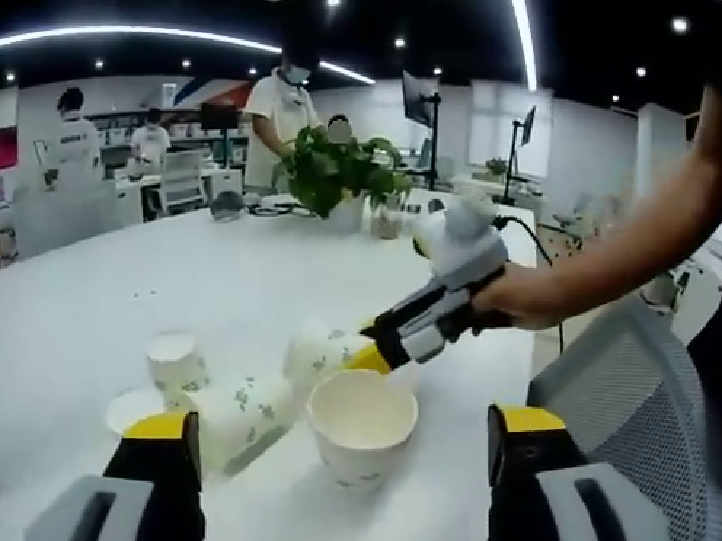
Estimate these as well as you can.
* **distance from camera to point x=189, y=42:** 129.1 inches.
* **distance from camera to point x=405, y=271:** 26.0 inches.
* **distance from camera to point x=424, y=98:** 82.0 inches.
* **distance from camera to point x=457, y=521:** 7.1 inches.
